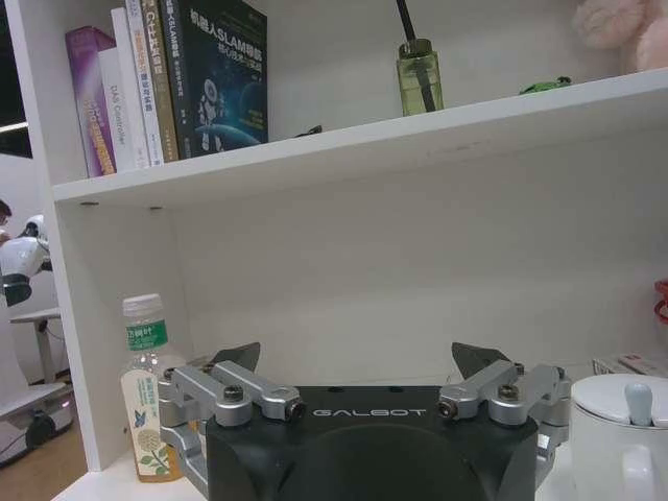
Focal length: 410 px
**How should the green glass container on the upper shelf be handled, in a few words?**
Grip gently and keep it upright.

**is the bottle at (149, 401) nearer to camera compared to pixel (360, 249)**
Yes

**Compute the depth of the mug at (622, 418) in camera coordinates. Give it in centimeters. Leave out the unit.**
27.0

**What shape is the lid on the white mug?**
The lid is round and fairly flat.

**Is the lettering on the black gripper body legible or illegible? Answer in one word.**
Legible

